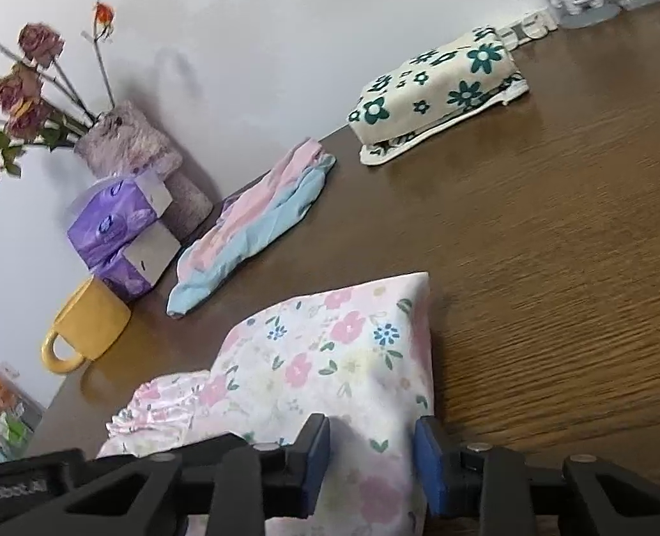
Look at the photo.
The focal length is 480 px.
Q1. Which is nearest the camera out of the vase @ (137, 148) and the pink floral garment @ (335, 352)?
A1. the pink floral garment

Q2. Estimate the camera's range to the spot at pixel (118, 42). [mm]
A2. 673 millimetres

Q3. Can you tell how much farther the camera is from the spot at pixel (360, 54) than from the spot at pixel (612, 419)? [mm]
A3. 488 millimetres

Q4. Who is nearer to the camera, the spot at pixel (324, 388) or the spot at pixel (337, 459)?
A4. the spot at pixel (337, 459)

